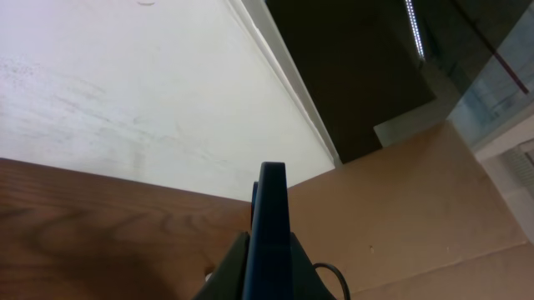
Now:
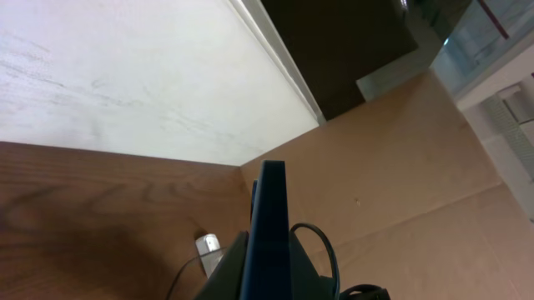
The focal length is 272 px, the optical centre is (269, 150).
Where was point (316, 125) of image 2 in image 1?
[332, 167]
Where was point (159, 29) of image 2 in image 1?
[200, 77]
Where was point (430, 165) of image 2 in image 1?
[449, 216]
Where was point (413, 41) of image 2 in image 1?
[430, 91]
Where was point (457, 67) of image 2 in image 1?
[475, 117]
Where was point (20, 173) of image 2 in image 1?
[56, 196]
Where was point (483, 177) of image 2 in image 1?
[506, 234]
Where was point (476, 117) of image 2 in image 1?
[496, 169]
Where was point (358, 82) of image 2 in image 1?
[376, 128]
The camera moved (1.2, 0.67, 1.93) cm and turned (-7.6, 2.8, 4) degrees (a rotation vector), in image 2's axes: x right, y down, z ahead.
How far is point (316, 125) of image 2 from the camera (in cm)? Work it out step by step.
Match in image 1: (332, 167)
Lens distortion: small
Without the rotation = (332, 167) rotated by (7.6, -2.8, -4) degrees = (318, 127)
Parallax in x = 318 - 316 = 2 px, too small to triangulate
Depth: about 99.6 cm
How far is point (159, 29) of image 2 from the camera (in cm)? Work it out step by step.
Match in image 1: (200, 77)
Lens distortion: small
Without the rotation = (200, 77) rotated by (7.6, -2.8, -4) degrees = (176, 41)
Parallax in x = 176 - 159 = 17 px
Pixels from centre = 176 - 269 = -93 px
Depth = (focal length * move right - pixels from centre * move ahead) / parallax = (272 * 1.2 - (-93) * 1.93) / 17 = (326.4 - (-179.49)) / 17 = 505.89 / 17 = 29.8 cm
